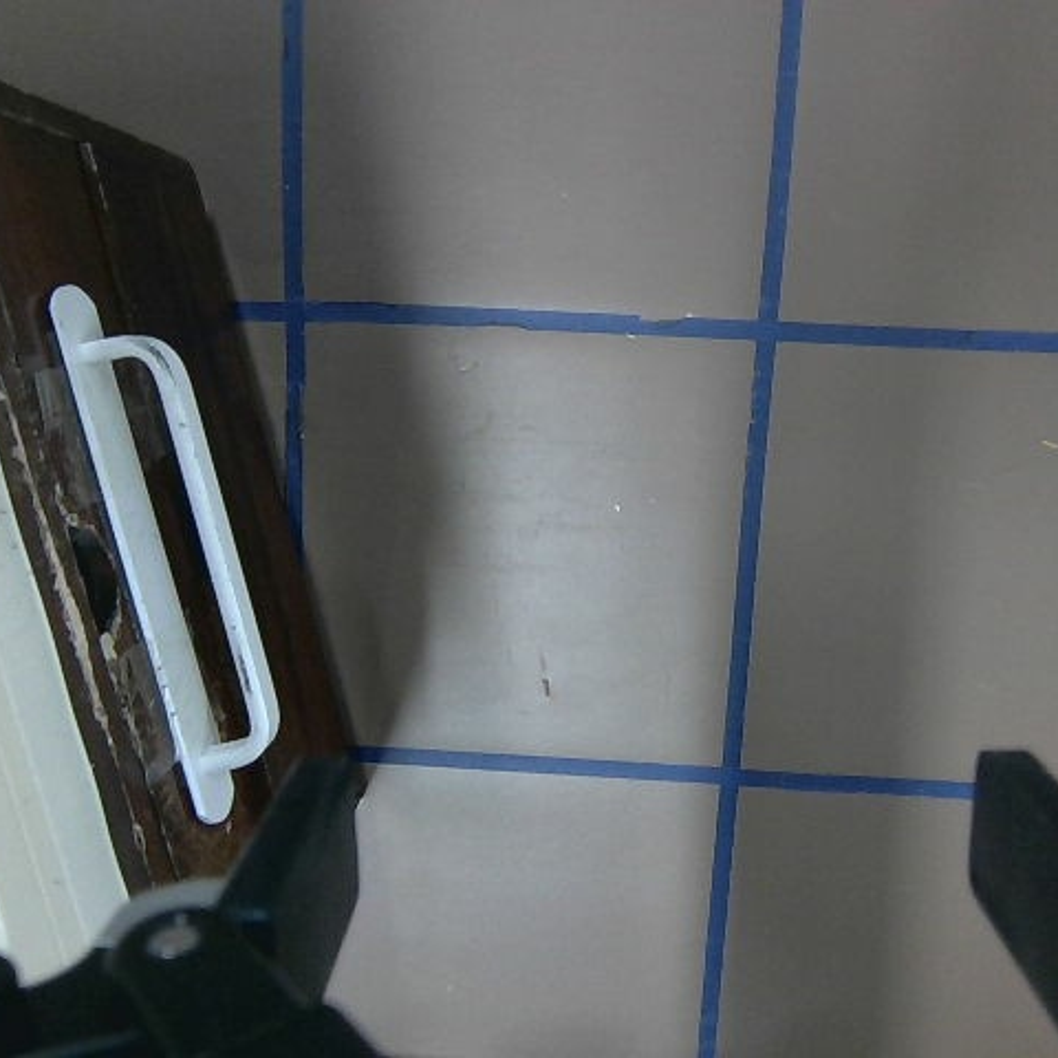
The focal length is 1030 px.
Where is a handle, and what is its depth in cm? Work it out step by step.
Location: (206, 759)
Endpoints: (117, 337), (239, 766)
Size in the image = √((239 - 117)² + (766 - 337)²) = 446 px
Real size ≈ 16.3 cm
Depth = focal length · real size / size in the image = 1030 · 16.3 / 446 = 37.6 cm
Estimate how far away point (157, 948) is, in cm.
9.7
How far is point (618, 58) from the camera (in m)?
0.486
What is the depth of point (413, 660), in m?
0.550
